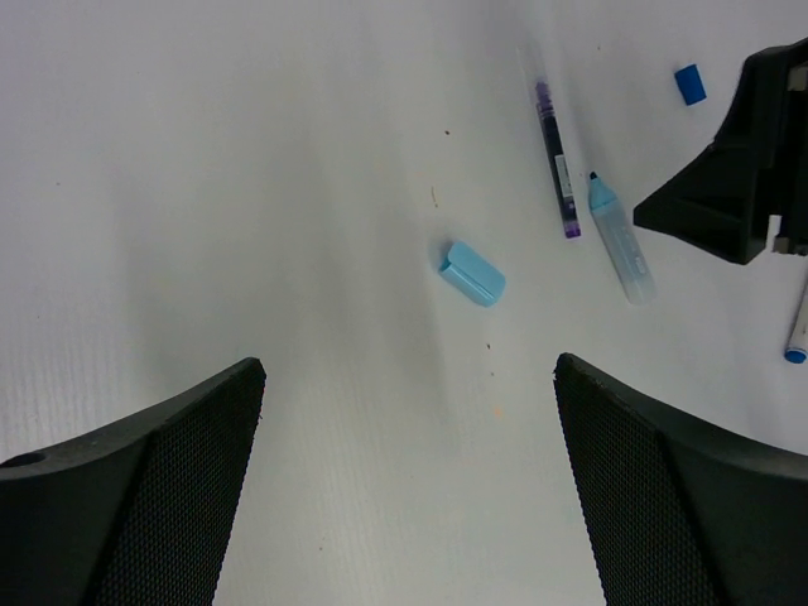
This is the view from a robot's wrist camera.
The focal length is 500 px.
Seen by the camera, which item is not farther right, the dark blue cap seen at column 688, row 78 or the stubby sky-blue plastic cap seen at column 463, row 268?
The stubby sky-blue plastic cap.
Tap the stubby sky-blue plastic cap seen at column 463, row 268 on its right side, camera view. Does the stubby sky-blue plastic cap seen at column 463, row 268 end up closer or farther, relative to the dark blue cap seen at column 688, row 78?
Farther.
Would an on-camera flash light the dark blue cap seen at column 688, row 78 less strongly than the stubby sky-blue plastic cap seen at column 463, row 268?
Yes.
